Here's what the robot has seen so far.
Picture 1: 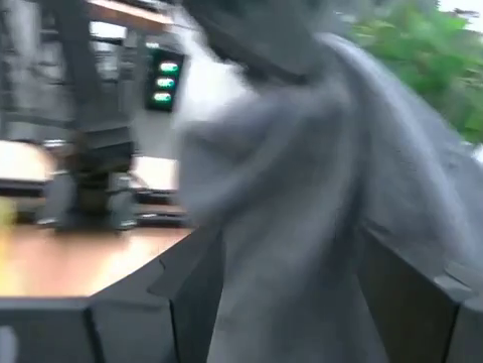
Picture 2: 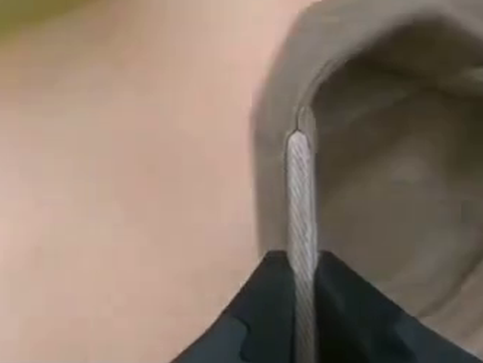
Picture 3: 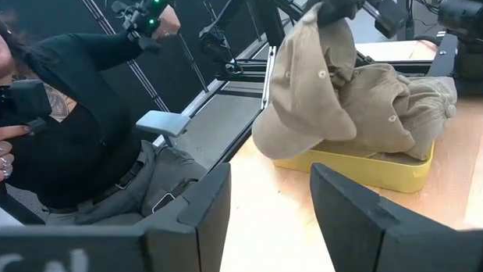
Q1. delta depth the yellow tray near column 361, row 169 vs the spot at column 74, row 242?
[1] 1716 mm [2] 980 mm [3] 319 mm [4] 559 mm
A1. 3

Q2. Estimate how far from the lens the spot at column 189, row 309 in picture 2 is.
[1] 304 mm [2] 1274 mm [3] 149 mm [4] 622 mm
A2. 1

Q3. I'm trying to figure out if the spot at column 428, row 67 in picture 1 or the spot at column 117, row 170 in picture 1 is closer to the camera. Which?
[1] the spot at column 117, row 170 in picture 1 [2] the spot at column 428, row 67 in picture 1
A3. 2

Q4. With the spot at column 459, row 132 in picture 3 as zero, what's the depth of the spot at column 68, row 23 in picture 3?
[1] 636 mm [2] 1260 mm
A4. 2

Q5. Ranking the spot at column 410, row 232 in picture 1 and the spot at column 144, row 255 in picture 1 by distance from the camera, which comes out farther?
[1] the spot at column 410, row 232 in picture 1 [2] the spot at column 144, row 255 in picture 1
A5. 2

